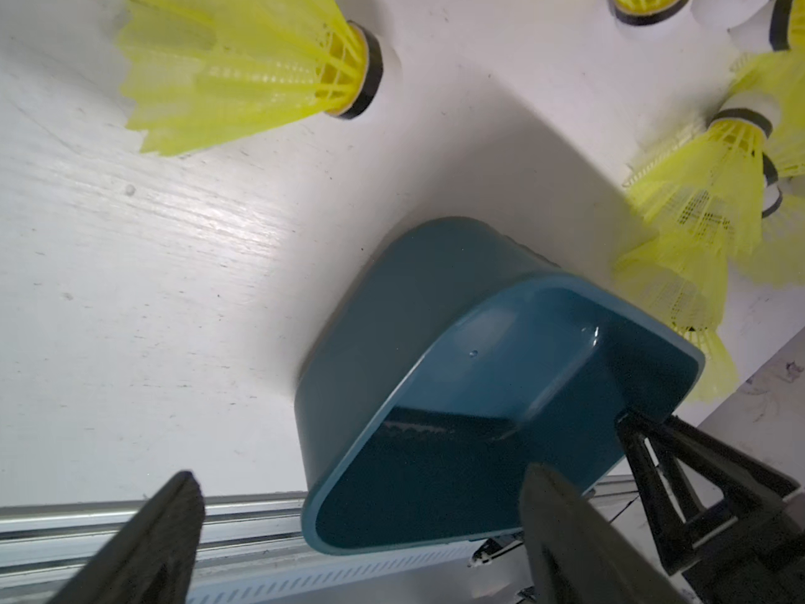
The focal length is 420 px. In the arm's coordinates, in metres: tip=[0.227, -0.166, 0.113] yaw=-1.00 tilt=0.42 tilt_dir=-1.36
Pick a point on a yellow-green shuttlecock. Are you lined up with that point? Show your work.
Yellow-green shuttlecock: at (695, 193)
Where the gripper would land: (274, 245)
Offset right in the image ≈ 0.206 m
Offset up in the image ≈ -0.001 m
Image right, in the arm's axes = (cos(yaw), sin(yaw)) = (cos(-1.00), sin(-1.00)) = (0.540, -0.841)
Image up, in the arm's axes = (-sin(yaw), cos(yaw)) = (0.841, 0.540)
Move = offset right * image right + offset up * image up = 0.206 * (0.540, -0.841) + (-0.001) * (0.841, 0.540) = (0.110, -0.174) m
Target = tip + move = (0.227, -0.166) + (0.110, -0.174) = (0.337, -0.340) m
Length of the move = sqrt(0.110^2 + (-0.174)^2) = 0.206 m
Lined up (within 0.02 m)? 0.206 >= 0.02, so no
